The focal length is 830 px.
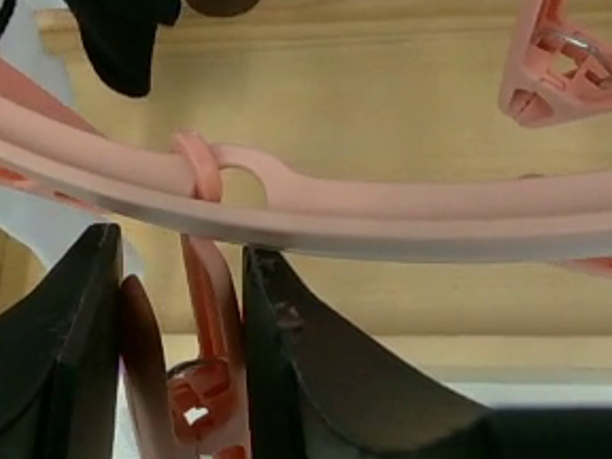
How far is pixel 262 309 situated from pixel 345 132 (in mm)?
445

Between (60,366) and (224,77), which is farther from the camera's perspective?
(224,77)

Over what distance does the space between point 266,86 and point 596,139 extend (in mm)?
206

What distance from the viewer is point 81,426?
8.8 cm

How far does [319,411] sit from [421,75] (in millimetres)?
502

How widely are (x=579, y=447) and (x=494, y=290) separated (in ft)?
1.588

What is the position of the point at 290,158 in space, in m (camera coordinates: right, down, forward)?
(-0.011, -0.047, 0.542)

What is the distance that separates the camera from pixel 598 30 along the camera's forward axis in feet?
1.755

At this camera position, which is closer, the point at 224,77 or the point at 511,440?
the point at 511,440

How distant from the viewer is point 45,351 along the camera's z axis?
8.9cm

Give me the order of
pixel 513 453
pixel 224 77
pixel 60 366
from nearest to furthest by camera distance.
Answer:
pixel 513 453 < pixel 60 366 < pixel 224 77

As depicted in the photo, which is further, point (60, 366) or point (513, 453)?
point (60, 366)

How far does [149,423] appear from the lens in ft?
0.461

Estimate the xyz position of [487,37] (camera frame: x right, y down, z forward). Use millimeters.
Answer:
(116, -125, 551)

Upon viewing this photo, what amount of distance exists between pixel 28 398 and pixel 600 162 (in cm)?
49.8

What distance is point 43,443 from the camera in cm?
6.9

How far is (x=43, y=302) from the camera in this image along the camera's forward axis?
0.105 meters

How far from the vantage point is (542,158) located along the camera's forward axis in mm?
531

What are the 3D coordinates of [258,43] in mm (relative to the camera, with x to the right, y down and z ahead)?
(-33, -126, 558)

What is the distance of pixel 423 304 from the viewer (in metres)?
0.509

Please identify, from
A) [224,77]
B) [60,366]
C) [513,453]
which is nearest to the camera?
[513,453]

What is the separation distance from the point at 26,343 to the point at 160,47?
49.8 cm

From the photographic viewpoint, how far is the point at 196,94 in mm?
561
